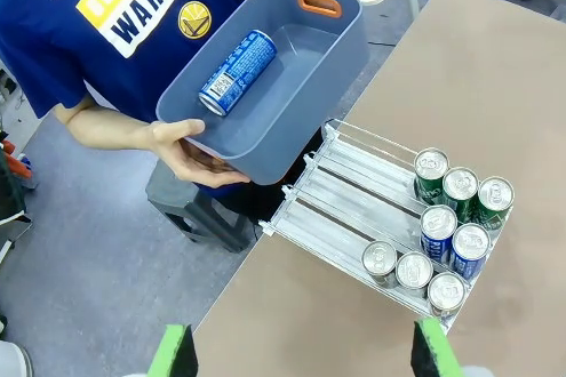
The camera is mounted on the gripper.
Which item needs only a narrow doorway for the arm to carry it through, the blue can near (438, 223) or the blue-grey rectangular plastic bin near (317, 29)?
The blue can.
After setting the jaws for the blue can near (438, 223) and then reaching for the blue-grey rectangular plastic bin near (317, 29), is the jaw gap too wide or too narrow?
Too narrow.
